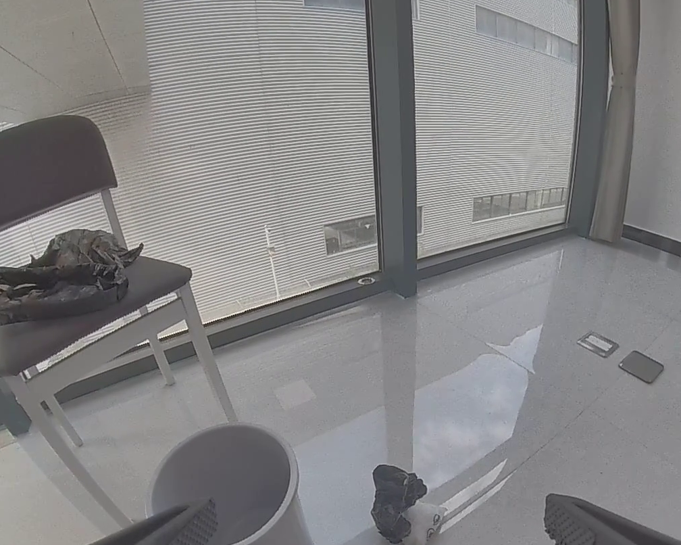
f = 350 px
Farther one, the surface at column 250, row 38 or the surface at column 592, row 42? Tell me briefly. That's the surface at column 592, row 42.
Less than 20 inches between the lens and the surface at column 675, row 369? no
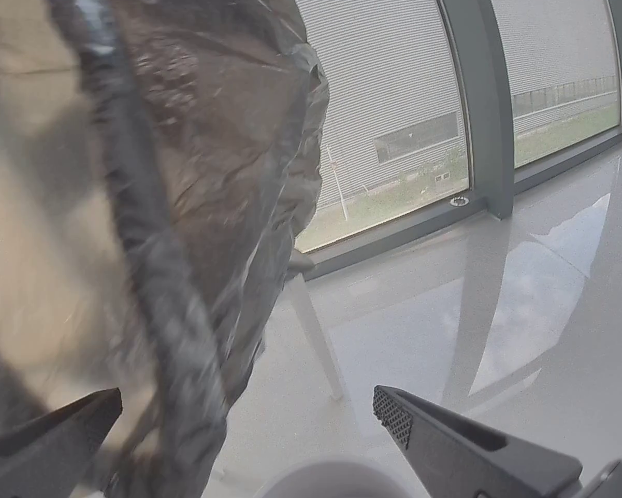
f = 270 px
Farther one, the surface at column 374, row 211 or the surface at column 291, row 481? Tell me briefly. That's the surface at column 374, row 211.
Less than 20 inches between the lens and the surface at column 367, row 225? no
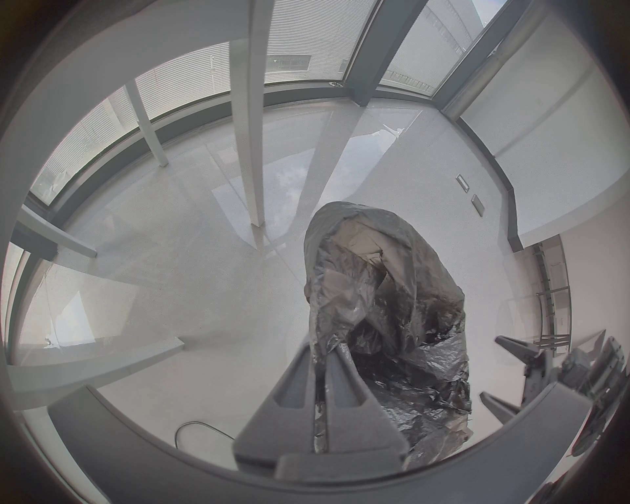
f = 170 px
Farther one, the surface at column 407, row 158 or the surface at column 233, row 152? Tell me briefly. That's the surface at column 407, row 158.
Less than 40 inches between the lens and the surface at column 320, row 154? yes
